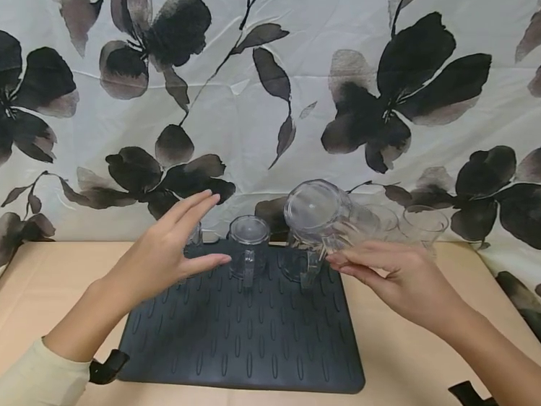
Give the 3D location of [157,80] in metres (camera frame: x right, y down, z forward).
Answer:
(-0.153, -0.184, 0.442)

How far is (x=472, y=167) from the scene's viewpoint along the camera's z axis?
2.152 ft

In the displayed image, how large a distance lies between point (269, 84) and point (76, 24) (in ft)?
0.911

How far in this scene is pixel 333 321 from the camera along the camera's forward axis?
2.049 feet

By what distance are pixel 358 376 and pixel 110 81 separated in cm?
62.3

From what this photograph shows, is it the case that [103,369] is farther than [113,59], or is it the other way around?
[113,59]

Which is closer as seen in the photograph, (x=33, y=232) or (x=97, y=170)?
(x=97, y=170)

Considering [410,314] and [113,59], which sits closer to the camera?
[410,314]

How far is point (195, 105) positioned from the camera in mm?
499

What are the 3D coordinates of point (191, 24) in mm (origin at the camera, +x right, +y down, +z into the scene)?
(-95, -238, 399)

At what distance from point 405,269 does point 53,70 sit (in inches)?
21.87

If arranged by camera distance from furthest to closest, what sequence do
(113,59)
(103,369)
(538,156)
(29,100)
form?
(538,156)
(29,100)
(113,59)
(103,369)

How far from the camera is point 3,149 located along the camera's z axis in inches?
19.85

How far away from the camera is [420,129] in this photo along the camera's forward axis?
0.584 m

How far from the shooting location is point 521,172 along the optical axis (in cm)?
65.7

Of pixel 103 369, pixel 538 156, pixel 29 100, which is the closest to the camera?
pixel 103 369

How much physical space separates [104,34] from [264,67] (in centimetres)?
22.0

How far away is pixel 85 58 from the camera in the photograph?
17.80 inches

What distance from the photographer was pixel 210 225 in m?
0.699

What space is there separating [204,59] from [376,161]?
1.157ft

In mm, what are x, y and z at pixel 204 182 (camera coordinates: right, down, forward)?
(-127, -43, 630)

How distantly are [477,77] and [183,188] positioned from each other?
500 mm

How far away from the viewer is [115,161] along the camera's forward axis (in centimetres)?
53.9
